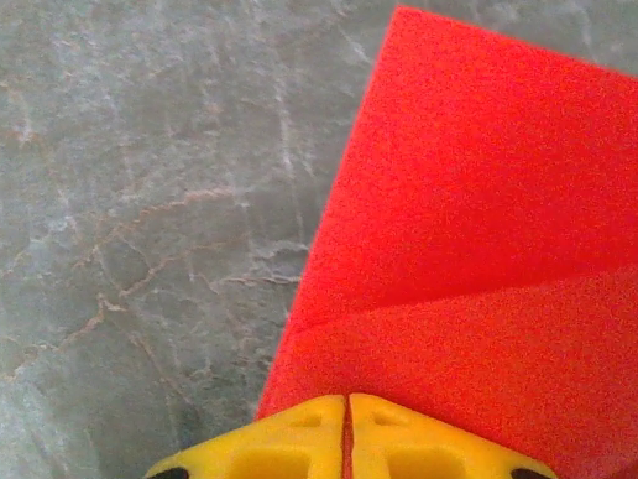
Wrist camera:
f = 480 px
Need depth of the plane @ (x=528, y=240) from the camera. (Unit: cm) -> ~7.0 centimeters
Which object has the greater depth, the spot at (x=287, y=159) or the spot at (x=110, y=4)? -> the spot at (x=110, y=4)
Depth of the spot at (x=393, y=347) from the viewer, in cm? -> ~8.4 centimeters
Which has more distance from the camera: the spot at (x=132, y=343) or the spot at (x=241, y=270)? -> the spot at (x=132, y=343)
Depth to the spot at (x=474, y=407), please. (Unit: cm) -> ~7.5 centimeters
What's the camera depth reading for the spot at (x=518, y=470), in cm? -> ~6.2 centimeters
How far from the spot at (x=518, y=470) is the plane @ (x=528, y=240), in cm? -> ~3.2 centimeters
